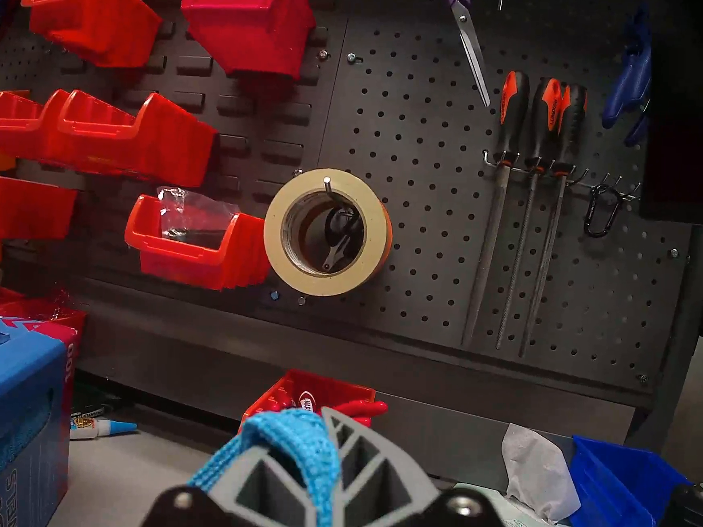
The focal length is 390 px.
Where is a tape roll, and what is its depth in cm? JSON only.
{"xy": [294, 245], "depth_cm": 39.9}
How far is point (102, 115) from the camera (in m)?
0.396
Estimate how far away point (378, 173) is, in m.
0.459
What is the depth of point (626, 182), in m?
0.400
